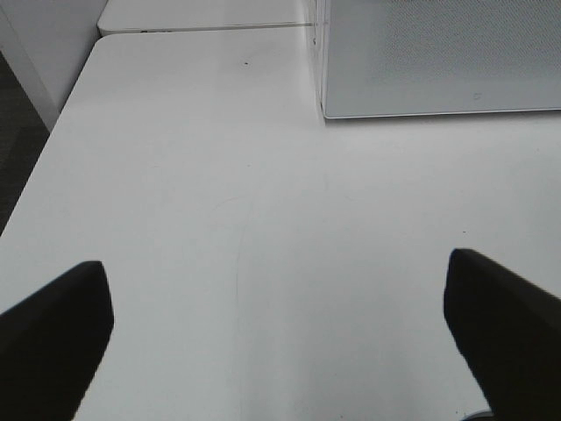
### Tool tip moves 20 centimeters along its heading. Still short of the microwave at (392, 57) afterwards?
yes

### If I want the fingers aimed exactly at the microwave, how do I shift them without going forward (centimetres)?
right 12.8 centimeters, up 4.1 centimeters

